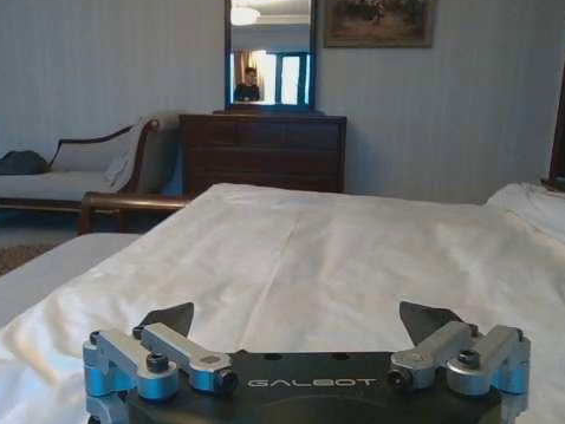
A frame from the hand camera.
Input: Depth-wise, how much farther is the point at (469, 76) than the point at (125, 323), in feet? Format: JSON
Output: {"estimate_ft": 8.8}
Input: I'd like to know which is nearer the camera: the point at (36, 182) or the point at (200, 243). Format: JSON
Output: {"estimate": "point at (200, 243)"}
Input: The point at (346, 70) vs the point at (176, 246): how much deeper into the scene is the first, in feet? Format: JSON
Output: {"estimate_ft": 7.7}
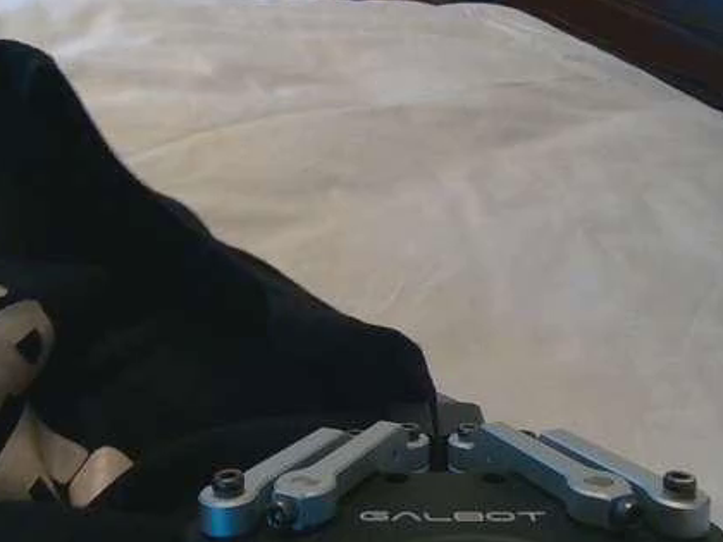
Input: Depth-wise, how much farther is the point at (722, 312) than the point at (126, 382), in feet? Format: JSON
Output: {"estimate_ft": 0.7}
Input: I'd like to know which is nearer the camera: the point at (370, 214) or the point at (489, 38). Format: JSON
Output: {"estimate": "point at (370, 214)"}
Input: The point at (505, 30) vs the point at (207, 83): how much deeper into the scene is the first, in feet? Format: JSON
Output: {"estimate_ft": 2.2}
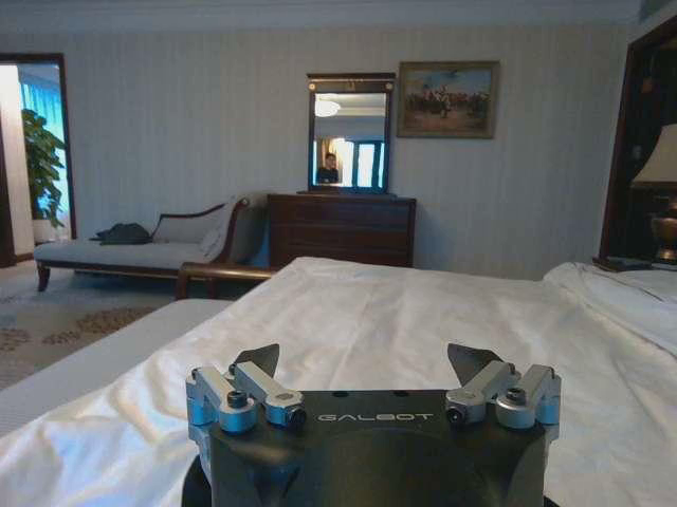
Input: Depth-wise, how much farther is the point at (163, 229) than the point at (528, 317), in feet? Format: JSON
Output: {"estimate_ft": 8.9}
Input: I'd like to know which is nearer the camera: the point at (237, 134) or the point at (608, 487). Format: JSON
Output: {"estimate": "point at (608, 487)"}
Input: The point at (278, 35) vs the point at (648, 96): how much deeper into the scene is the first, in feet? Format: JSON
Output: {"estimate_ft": 1.5}
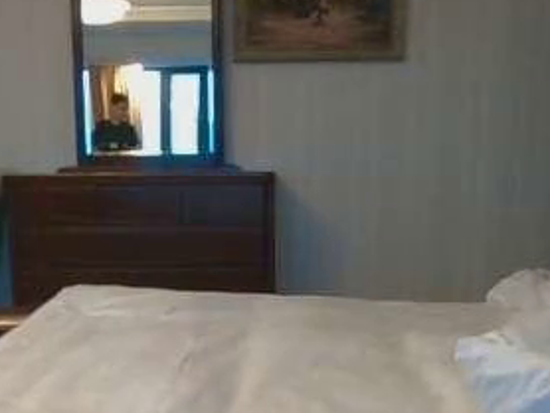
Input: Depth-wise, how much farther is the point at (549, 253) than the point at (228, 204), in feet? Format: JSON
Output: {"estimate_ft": 1.7}
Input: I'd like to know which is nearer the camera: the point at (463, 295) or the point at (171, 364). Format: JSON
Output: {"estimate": "point at (171, 364)"}
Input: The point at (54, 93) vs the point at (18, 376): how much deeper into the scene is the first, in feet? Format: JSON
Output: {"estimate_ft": 8.2}
